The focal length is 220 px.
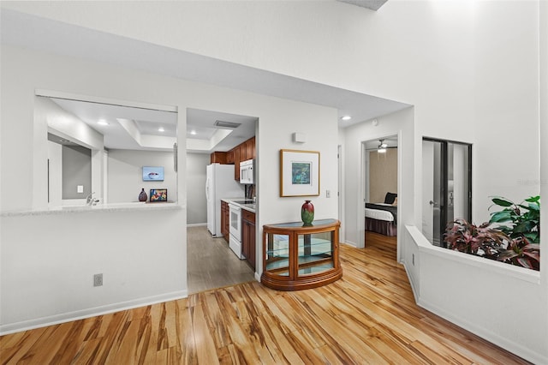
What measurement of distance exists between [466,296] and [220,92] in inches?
125

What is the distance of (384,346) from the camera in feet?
5.65

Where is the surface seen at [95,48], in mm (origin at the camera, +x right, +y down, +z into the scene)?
(-1515, -1137, 1882)

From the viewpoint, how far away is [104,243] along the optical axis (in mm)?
2174

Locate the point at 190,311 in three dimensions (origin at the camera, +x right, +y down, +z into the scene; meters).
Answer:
(-0.83, 1.28, 2.21)

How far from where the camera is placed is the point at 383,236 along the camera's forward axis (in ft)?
16.5

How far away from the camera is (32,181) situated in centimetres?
192

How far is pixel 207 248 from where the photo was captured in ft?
14.1

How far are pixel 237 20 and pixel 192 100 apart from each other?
36.9 inches

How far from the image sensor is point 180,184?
247 centimetres

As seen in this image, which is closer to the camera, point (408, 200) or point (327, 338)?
point (327, 338)

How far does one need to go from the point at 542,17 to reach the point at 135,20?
302 cm

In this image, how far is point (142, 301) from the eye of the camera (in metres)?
2.29

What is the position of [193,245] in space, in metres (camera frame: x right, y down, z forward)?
(-1.60, 1.26, 4.43)

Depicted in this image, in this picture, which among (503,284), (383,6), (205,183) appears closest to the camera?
(503,284)

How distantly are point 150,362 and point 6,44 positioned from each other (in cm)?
279

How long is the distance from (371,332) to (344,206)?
107 inches

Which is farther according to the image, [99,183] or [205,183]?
[205,183]

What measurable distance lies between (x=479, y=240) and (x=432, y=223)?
1.70 metres

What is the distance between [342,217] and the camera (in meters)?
4.47

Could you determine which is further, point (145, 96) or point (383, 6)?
point (383, 6)

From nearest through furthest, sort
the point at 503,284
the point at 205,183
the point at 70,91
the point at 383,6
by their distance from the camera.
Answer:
1. the point at 503,284
2. the point at 70,91
3. the point at 383,6
4. the point at 205,183

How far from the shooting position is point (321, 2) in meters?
2.47
